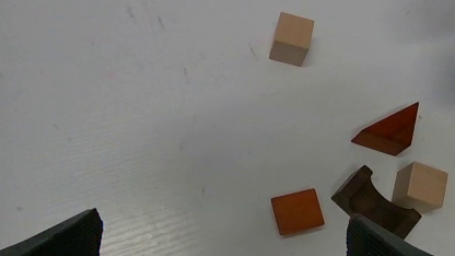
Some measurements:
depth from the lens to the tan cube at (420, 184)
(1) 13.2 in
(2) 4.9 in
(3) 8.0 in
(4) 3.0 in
1
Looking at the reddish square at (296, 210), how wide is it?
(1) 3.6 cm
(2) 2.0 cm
1
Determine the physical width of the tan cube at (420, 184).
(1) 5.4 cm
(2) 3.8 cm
2
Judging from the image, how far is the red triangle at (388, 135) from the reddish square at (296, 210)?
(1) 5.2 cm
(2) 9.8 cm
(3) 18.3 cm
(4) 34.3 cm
2
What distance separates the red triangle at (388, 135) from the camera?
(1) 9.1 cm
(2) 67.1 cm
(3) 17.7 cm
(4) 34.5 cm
4
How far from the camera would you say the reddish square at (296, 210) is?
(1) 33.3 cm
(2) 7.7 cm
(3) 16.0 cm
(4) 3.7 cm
1
